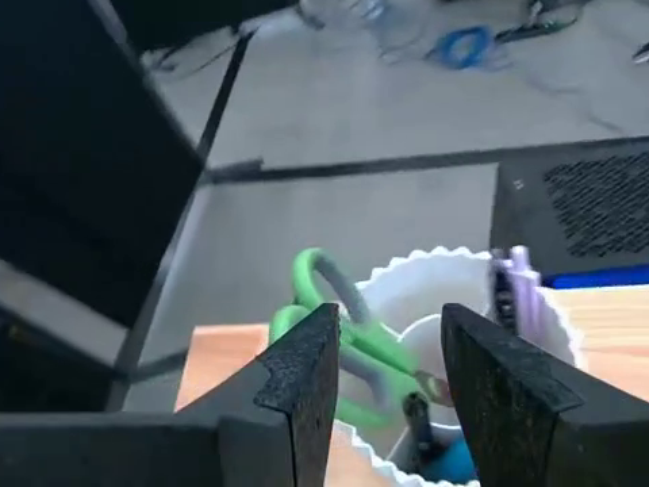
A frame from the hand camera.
- distance camera to the spot at pixel (111,33): 1.41 m.
- camera-to-spot at pixel (222,246) distance: 1.61 m.
- the spot at pixel (390,66) camera depth: 1.99 m.
- farther one between the spot at pixel (26,145) and the spot at pixel (491,99): The spot at pixel (491,99).
- viewer distance to the spot at pixel (35,83): 1.18 m.
